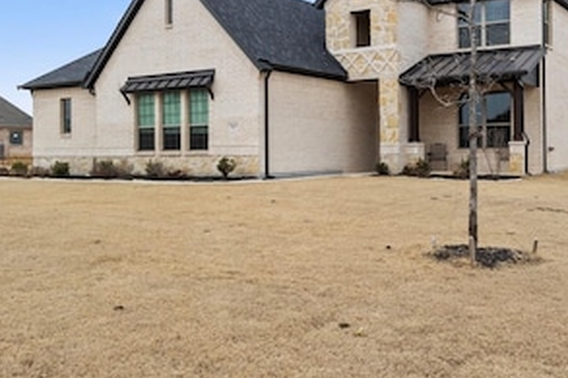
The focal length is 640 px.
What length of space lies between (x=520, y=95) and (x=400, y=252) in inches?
610

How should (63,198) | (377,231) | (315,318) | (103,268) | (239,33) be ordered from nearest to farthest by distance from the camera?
(315,318)
(103,268)
(377,231)
(63,198)
(239,33)

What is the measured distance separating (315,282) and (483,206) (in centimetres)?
760

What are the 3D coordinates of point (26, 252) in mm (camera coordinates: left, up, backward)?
(3409, -821, -9055)

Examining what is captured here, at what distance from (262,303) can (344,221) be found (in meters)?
5.44

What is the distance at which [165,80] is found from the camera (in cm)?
2320

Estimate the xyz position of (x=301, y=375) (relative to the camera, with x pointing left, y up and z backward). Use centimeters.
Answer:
(-13, -125, -451)

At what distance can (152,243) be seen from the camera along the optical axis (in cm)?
965

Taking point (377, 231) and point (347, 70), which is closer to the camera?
point (377, 231)

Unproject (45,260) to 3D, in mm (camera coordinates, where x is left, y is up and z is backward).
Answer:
(2965, -871, -8510)

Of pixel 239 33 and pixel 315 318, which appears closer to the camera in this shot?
pixel 315 318

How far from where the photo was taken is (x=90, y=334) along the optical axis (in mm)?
5556

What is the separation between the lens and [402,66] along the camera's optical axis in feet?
76.5

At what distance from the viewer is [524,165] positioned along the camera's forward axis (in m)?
21.6

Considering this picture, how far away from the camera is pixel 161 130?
943 inches

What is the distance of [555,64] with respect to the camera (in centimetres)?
2367

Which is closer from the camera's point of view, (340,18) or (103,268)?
(103,268)

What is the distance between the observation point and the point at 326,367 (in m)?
4.63

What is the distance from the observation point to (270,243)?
946cm

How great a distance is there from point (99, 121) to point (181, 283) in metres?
19.9

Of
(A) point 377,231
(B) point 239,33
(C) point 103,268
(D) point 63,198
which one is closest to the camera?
(C) point 103,268

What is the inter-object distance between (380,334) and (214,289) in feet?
7.07

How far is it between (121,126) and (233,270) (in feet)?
60.8
